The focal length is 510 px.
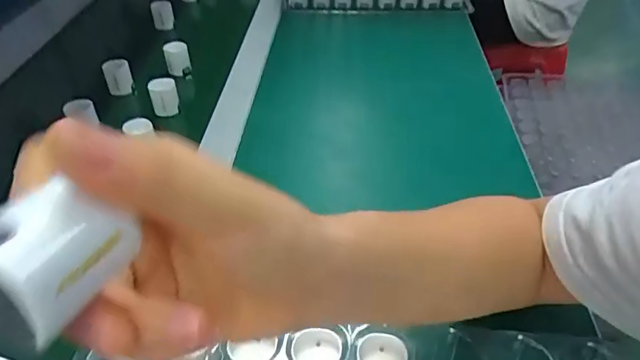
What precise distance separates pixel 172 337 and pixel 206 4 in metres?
0.90

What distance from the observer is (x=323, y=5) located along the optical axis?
33.29 inches

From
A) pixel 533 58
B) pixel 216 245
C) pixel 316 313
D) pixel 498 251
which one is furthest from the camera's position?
pixel 533 58

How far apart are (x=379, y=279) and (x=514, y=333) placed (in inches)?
5.74

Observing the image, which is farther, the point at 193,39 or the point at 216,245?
the point at 193,39

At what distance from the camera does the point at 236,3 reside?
0.98 metres

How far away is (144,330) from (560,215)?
9.85 inches

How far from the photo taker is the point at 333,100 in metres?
0.84

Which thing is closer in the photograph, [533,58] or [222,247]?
[222,247]

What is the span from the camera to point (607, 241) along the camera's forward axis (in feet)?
0.87

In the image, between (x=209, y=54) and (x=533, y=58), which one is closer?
(x=209, y=54)

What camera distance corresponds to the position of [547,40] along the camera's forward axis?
1417mm

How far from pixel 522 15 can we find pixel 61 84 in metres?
1.07

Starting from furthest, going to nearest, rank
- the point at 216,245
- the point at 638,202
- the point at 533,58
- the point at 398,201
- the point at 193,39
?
the point at 533,58 > the point at 398,201 > the point at 193,39 > the point at 638,202 > the point at 216,245

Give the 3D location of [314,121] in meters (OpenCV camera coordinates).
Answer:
(-0.009, -0.100, 0.865)

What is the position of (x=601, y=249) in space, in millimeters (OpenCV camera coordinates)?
(150, 37, 270)

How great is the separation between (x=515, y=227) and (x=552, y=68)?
1.37 metres

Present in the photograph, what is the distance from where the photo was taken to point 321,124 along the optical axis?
0.88 metres

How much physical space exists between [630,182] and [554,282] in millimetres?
88

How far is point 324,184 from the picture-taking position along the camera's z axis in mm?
972

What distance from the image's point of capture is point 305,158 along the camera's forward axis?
898mm

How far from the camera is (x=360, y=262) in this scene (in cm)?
20.6

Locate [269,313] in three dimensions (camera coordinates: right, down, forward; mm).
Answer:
(-19, 50, 189)
